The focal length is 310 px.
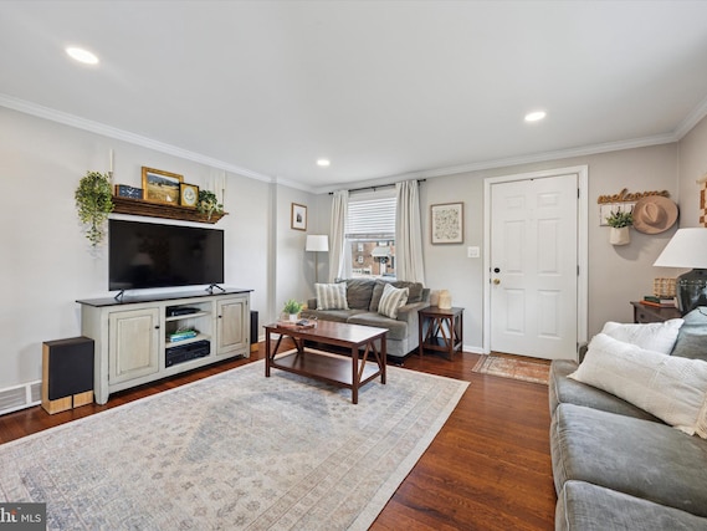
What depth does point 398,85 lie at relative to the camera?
2.22 m

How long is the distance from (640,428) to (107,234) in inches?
161

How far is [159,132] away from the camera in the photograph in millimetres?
3135

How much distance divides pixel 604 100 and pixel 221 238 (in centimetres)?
399

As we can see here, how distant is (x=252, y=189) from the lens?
4.49m

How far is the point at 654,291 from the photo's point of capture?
2.99m

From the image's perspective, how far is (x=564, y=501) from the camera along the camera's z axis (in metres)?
0.97

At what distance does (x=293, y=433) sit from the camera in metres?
2.16

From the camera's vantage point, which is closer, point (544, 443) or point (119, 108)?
point (544, 443)

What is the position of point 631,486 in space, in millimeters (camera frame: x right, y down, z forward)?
(905, 720, 1011)

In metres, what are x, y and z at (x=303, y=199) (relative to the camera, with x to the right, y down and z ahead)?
(-0.84, -1.11, 5.32)

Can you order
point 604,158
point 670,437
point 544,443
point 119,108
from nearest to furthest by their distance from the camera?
1. point 670,437
2. point 544,443
3. point 119,108
4. point 604,158

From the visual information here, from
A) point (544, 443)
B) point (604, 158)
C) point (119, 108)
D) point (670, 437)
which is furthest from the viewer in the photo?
point (604, 158)

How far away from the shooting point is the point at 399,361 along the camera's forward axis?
362 cm

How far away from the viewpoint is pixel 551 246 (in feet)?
11.9

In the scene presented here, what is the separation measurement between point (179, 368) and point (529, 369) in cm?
367

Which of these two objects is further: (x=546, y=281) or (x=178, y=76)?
(x=546, y=281)

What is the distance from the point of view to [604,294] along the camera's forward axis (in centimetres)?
336

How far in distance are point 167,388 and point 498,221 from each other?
405 centimetres

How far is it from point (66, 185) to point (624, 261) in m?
5.45

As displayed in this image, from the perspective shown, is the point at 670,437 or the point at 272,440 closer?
the point at 670,437

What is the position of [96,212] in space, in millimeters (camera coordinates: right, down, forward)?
(-2369, -492, 2932)

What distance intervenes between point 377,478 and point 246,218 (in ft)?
11.8
